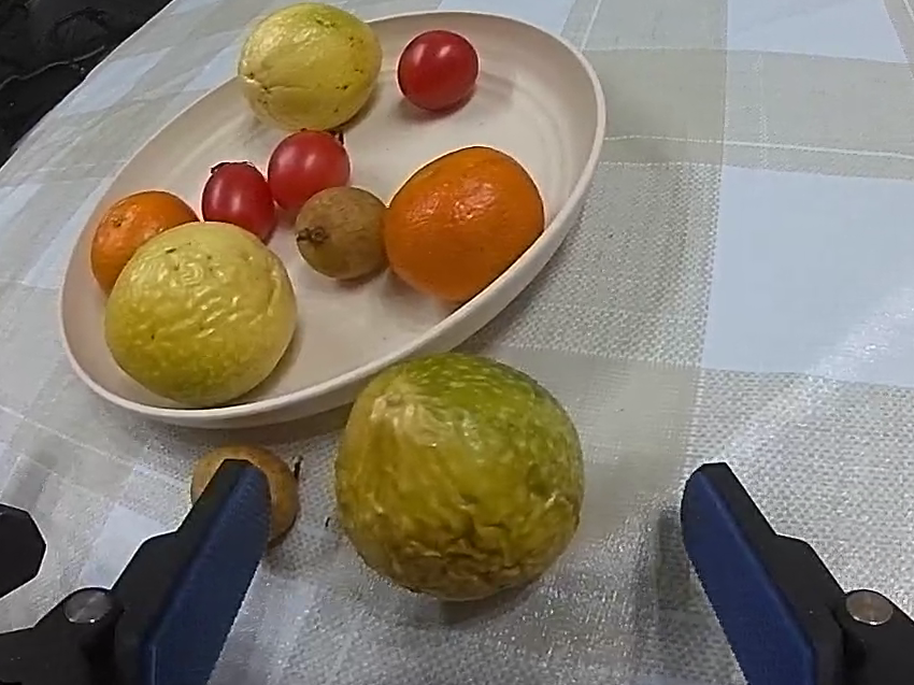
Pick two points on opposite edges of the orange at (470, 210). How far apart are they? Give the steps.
Physical size ≈ 4.3 cm
Opposite edges: (403, 279), (518, 163)
Size in pixels = √((518 - 403)² + (279 - 163)²) = 163 px
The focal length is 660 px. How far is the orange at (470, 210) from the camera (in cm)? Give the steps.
Depth = focal length · physical size / size in pixels = 660 · 4.3 / 163 = 17.4 cm
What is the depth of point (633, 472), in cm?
14.3
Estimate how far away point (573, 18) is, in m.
0.283
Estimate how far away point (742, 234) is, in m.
0.178
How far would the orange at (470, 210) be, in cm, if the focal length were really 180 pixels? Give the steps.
Depth = focal length · physical size / size in pixels = 180 · 4.3 / 163 = 4.7 cm
